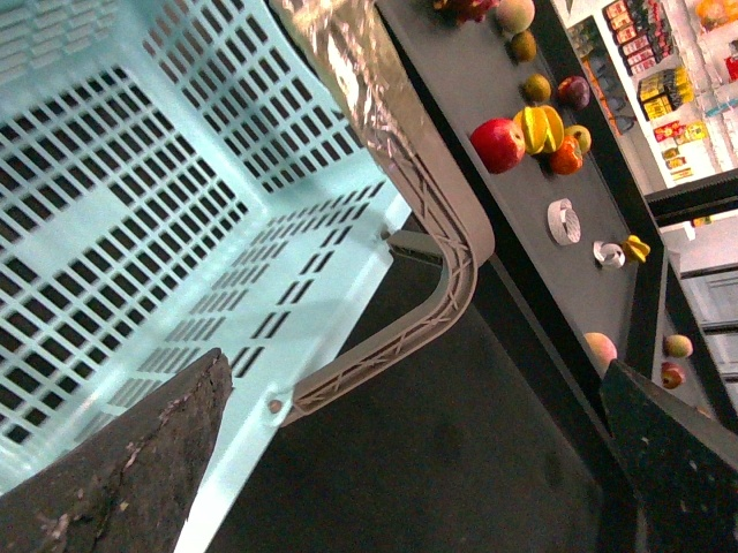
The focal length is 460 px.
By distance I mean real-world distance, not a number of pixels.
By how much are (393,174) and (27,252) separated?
306 mm

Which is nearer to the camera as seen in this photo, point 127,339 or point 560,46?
point 127,339

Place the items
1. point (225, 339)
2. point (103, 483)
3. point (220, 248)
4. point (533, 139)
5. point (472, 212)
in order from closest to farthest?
point (103, 483) → point (472, 212) → point (225, 339) → point (220, 248) → point (533, 139)

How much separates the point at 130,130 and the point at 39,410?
0.775 feet

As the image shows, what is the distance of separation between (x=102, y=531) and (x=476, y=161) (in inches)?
28.56

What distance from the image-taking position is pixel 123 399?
324 millimetres

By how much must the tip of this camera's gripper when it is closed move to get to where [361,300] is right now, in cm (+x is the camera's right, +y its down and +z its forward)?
(-1.5, -0.8, 17.8)

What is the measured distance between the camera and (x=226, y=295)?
0.38 metres

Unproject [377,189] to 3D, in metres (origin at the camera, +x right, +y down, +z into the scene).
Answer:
(0.007, -0.077, 0.381)

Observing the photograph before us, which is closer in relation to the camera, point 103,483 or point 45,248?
point 103,483

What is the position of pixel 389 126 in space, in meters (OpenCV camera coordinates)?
(0.007, -0.052, 0.152)

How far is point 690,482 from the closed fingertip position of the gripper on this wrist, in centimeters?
5.2

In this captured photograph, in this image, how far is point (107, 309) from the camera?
1.176ft

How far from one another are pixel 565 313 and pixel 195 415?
806 mm

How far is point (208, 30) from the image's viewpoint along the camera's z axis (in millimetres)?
369

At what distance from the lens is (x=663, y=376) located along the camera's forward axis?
51.50 inches

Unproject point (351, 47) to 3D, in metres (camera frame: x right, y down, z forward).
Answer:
(-0.006, -0.074, 0.145)

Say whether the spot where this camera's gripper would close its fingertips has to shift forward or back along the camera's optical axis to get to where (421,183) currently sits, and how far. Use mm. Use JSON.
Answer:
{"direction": "forward", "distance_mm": 64}

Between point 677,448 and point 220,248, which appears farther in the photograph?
point 220,248

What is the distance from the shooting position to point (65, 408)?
323 mm

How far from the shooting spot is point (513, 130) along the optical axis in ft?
2.67

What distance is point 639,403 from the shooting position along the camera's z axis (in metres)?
0.09

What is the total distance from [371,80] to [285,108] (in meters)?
0.27

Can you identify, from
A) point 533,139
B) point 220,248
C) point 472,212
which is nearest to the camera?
point 472,212

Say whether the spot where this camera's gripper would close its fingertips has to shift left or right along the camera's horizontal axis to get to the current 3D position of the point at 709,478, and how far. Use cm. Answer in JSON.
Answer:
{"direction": "right", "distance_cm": 4.3}

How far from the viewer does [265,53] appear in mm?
367

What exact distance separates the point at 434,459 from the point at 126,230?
1.491 feet
